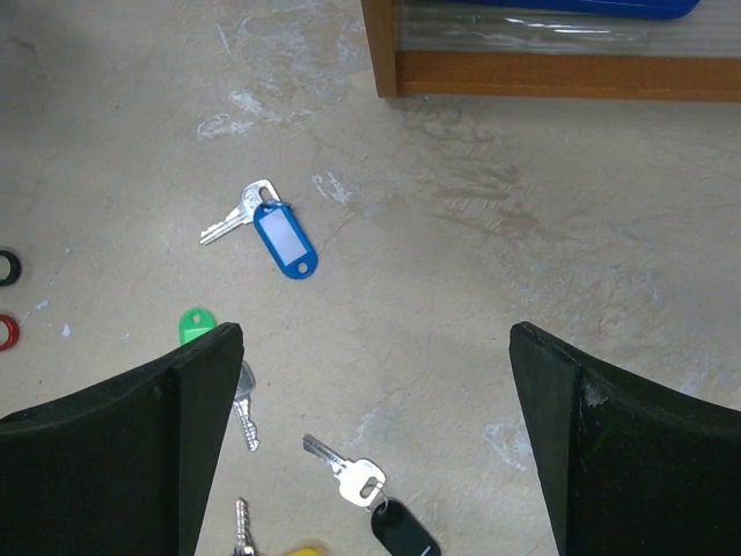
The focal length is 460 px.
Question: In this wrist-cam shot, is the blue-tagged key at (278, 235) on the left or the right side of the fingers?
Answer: left

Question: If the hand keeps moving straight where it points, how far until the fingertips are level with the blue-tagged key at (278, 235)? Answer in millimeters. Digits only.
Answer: 102

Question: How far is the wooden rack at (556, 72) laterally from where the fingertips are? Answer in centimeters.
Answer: 9.1 right

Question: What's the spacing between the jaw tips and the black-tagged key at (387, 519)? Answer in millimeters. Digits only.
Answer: 158

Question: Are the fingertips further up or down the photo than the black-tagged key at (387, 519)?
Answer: up

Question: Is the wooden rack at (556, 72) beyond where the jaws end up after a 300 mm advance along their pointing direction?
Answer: no

